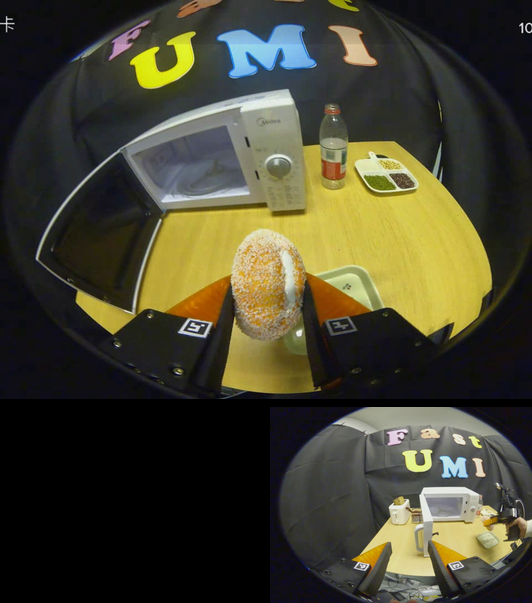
(1) What's the range from the camera to the microwave at pixel <449, 503>? A rough figure will do.
Solution: 0.77 metres.
(2) ok so pixel <371, 527> and pixel <404, 568>, which one is further away from the camera in this shot
Solution: Pixel <371, 527>.
(3) Which of pixel <461, 547> and pixel <406, 478> is the camera farther from?
Solution: Pixel <406, 478>.
